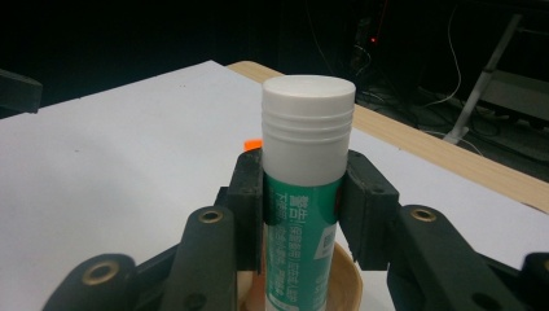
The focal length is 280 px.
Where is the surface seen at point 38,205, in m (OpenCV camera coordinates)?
(-0.221, 0.047, 0.261)

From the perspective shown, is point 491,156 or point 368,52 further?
point 368,52

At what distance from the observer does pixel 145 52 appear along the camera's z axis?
1.015 metres

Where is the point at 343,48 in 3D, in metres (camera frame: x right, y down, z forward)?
(0.408, -0.621, 1.641)

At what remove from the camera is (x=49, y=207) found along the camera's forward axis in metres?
0.259

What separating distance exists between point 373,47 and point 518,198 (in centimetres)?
175.0

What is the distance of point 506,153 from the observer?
1434mm

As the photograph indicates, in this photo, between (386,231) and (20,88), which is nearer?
(386,231)

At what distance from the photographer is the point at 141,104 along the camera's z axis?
0.419 meters

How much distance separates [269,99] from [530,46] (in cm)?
156.7

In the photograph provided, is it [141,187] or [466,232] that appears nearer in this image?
[466,232]

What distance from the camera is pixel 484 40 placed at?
1324 millimetres

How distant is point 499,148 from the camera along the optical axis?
146.5 cm

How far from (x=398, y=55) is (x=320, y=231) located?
1842mm

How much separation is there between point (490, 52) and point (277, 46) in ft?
3.326

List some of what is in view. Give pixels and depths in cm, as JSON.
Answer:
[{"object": "green glue stick", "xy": [304, 161], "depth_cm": 7.7}]

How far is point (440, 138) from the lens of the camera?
1.523 m

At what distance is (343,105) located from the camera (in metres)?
0.074
